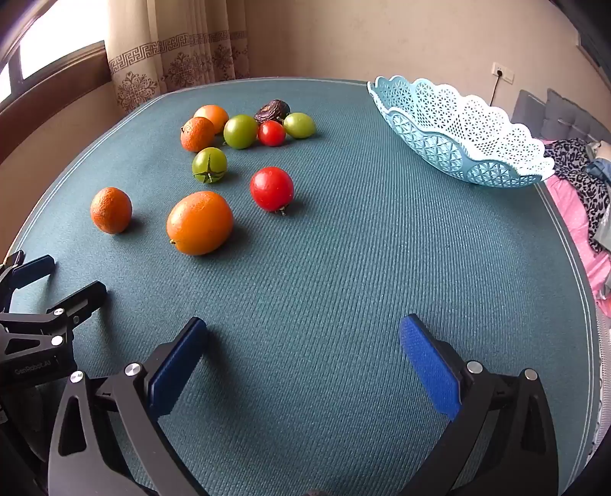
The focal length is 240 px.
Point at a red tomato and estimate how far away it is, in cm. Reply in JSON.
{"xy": [270, 185], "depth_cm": 13.9}
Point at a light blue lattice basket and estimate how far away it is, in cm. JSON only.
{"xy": [467, 138], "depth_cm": 22.3}
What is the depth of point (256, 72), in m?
1.109
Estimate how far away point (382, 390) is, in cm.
9.1
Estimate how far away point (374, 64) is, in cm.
96.1
